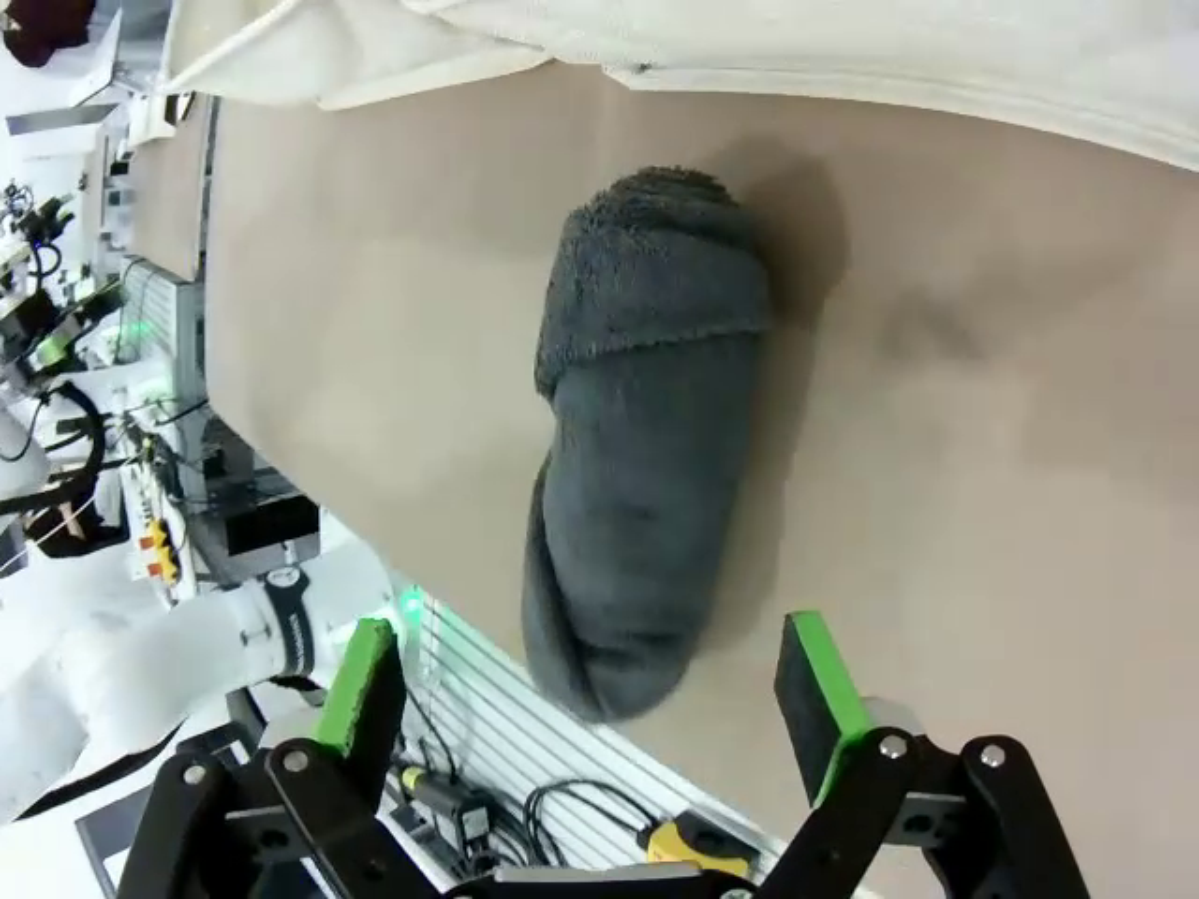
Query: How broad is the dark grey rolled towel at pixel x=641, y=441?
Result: 0.067m
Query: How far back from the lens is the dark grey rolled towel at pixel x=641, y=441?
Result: 0.214m
